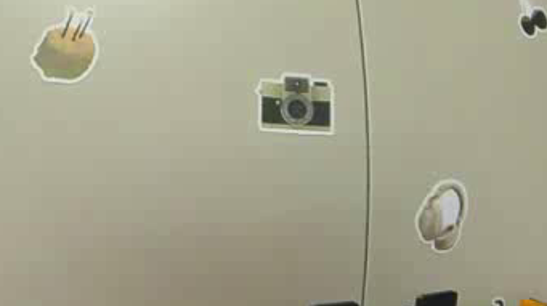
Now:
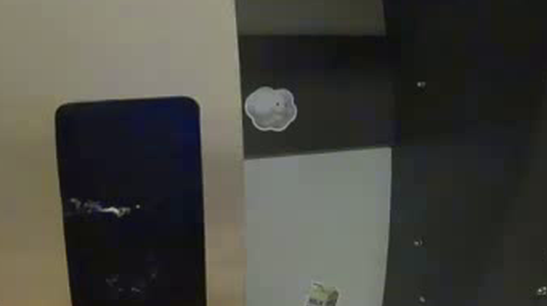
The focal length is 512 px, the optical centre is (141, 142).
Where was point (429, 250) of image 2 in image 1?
out of view
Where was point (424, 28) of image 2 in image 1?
hidden
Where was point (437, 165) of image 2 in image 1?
hidden
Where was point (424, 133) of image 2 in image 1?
hidden
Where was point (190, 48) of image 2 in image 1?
[345, 266]
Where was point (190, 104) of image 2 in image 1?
[357, 304]
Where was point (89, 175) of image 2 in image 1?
out of view
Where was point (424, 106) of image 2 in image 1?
hidden
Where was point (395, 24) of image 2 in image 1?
hidden
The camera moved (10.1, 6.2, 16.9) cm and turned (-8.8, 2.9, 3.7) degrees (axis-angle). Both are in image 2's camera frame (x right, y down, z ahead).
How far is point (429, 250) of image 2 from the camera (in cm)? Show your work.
Match in image 1: out of view, so can't triangulate
Estimated depth ~ 38.8 cm
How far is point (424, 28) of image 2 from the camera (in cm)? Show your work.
Match in image 1: hidden, so can't triangulate
Estimated depth ~ 37.6 cm
